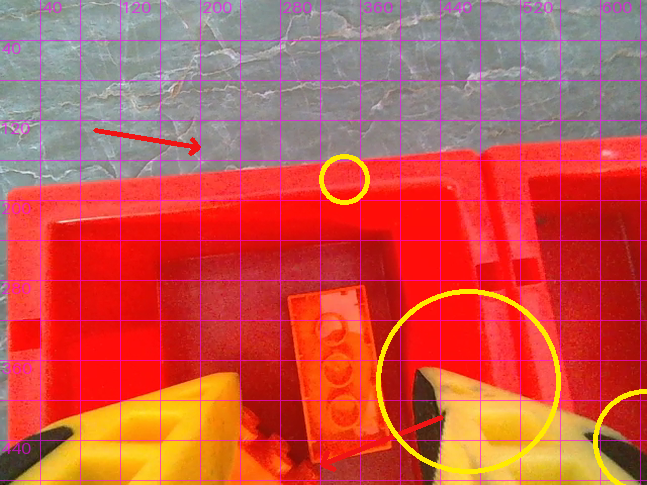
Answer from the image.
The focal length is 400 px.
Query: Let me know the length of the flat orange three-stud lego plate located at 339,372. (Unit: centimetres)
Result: 6.4
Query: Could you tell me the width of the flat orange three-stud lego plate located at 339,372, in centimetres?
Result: 3.1
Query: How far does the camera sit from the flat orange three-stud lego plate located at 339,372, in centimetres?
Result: 15.6
